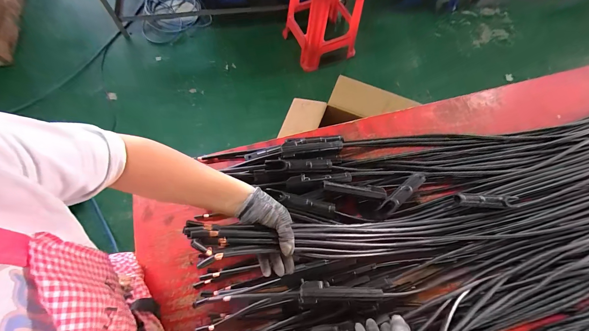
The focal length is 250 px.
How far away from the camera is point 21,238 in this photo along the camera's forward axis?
0.22 metres

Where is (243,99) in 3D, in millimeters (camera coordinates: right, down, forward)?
(-325, -423, 1588)

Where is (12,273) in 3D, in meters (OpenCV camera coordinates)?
(-0.234, 0.089, 0.207)

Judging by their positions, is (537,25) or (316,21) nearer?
(316,21)

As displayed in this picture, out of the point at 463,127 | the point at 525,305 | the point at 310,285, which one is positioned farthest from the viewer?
the point at 463,127

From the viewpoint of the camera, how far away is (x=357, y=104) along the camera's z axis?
3.593 feet

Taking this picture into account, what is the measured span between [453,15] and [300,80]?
41.58 inches

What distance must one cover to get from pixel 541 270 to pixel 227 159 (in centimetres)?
76.7

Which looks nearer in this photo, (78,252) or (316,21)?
(78,252)

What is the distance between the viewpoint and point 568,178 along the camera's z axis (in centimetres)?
63.8

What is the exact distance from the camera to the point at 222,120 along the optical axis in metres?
1.60

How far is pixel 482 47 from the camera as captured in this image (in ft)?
5.26

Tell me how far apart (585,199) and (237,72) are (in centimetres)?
158.2

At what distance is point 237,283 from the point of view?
0.54m

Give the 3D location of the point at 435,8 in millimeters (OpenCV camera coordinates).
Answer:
(947, -1054, 1671)

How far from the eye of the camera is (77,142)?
0.938 feet

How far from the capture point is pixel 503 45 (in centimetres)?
160.4

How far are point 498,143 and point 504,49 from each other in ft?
4.65

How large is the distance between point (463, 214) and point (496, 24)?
1.63 meters

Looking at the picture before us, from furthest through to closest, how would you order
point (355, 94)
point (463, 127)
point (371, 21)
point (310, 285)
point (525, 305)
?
point (371, 21), point (355, 94), point (463, 127), point (525, 305), point (310, 285)

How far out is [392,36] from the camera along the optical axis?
5.331ft

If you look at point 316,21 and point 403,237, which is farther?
point 316,21

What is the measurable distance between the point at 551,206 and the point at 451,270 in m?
0.31
